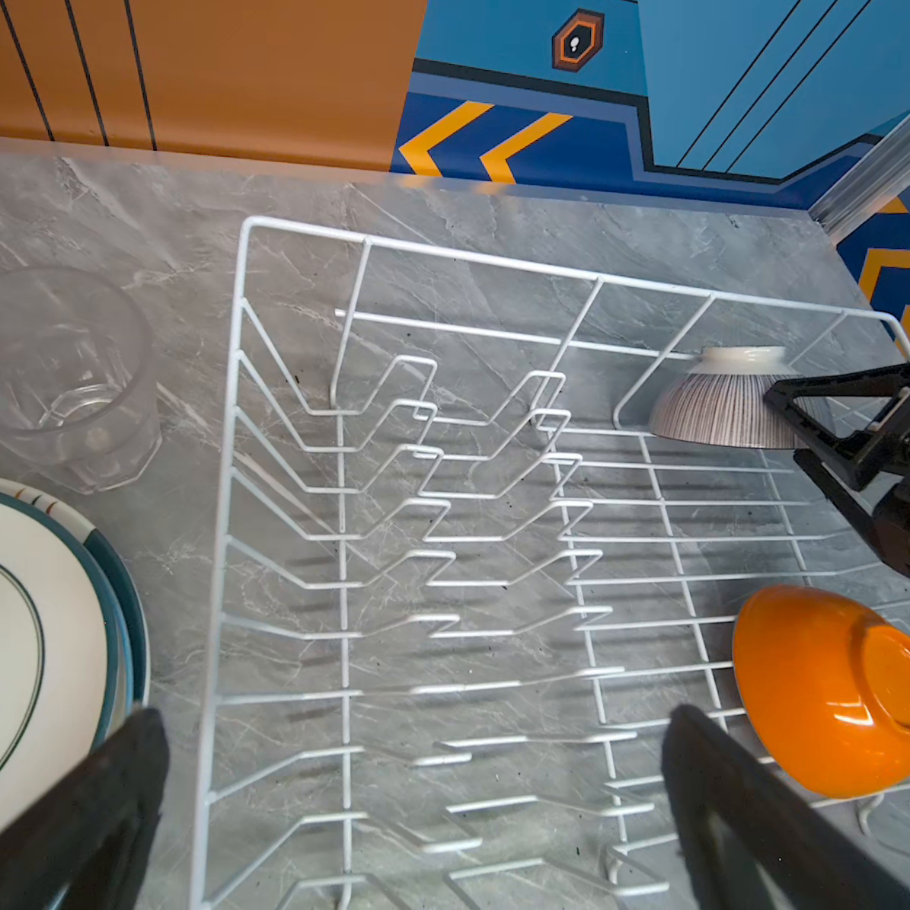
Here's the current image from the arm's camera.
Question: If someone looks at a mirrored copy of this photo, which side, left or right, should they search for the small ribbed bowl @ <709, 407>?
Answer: Left

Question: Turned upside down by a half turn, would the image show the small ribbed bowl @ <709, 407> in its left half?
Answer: Yes

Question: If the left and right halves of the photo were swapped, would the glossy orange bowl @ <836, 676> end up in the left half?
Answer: Yes

